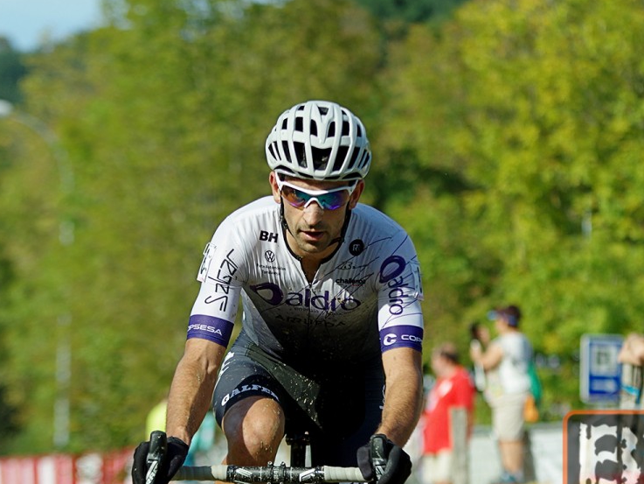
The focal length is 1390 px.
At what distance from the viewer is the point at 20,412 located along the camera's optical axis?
177ft

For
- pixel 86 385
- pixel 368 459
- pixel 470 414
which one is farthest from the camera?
pixel 86 385

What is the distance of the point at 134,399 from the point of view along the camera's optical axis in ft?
54.1

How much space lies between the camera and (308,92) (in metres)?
30.0

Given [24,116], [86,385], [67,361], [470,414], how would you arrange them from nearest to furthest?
[470,414]
[86,385]
[67,361]
[24,116]

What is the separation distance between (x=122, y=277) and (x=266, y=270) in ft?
85.4

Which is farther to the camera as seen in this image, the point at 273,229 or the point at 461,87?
the point at 461,87

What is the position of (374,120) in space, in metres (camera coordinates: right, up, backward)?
(1.31, 3.02, -34.66)

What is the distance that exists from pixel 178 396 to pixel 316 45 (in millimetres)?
27288

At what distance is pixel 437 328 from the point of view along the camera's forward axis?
33.5m

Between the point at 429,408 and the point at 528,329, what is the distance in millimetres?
19235

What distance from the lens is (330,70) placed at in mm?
30635

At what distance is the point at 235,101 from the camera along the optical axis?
30526mm

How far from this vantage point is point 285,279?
5149 mm

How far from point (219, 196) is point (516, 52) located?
10.0 m

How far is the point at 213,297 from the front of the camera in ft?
16.3

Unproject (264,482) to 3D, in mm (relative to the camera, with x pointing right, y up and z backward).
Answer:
(-190, -791, -4564)

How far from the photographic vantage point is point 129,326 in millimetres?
30160

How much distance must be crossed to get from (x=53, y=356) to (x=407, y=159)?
42.6ft

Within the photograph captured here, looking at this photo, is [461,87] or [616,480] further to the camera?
[461,87]

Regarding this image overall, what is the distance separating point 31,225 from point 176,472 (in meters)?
48.4

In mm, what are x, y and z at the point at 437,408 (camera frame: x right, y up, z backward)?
(1039, -1496, -12483)
